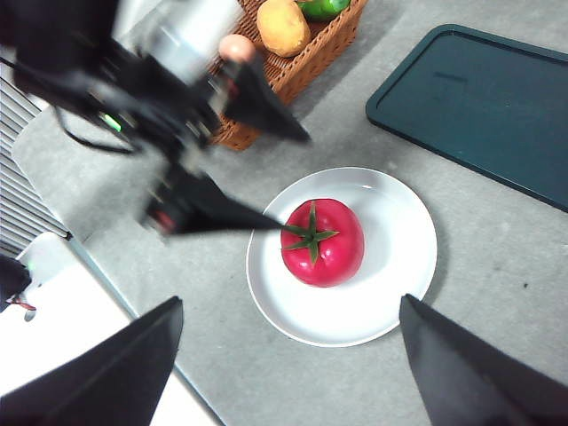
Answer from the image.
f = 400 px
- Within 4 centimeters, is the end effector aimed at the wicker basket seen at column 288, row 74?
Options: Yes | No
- No
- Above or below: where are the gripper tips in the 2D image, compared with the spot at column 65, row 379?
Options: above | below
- above
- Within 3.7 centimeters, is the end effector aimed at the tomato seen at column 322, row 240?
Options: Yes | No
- No
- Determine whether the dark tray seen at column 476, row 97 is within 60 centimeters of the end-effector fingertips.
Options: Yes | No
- Yes
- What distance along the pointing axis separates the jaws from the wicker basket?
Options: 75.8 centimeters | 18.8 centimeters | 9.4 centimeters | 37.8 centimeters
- 37.8 centimeters
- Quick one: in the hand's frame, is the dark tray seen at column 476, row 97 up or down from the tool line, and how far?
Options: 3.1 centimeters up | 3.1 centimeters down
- 3.1 centimeters up
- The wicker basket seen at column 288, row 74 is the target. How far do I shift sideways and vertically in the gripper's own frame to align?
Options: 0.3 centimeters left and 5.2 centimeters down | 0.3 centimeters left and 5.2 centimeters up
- 0.3 centimeters left and 5.2 centimeters up
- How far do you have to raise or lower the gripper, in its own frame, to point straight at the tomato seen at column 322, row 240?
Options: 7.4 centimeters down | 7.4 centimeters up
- 7.4 centimeters down
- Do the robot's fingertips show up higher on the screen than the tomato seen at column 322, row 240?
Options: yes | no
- no
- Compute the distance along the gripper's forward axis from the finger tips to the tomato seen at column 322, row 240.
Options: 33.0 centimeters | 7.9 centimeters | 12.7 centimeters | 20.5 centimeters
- 20.5 centimeters
